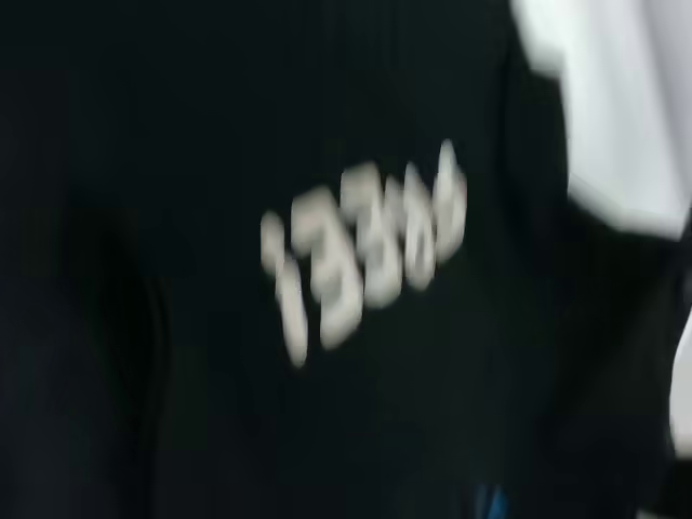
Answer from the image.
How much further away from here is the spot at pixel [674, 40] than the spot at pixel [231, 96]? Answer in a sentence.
Subtracting the depth of the spot at pixel [231, 96] from that of the spot at pixel [674, 40] gives 46.4 centimetres.

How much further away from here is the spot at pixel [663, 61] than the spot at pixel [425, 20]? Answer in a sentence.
Subtracting the depth of the spot at pixel [425, 20] from that of the spot at pixel [663, 61] gives 34.0 centimetres.

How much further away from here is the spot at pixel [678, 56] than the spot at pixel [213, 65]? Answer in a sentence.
Subtracting the depth of the spot at pixel [213, 65] from that of the spot at pixel [678, 56] gives 48.2 centimetres.

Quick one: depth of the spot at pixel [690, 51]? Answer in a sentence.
The camera sees the spot at pixel [690, 51] at a depth of 78.1 centimetres.

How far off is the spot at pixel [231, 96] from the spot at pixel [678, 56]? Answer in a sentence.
The distance of the spot at pixel [678, 56] from the spot at pixel [231, 96] is about 65.7 centimetres.

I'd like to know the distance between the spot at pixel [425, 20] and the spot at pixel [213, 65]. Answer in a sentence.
Between the spot at pixel [425, 20] and the spot at pixel [213, 65], the distance is 16.3 centimetres.

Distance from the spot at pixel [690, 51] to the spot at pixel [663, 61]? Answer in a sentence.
The distance of the spot at pixel [663, 61] from the spot at pixel [690, 51] is about 9.8 centimetres.

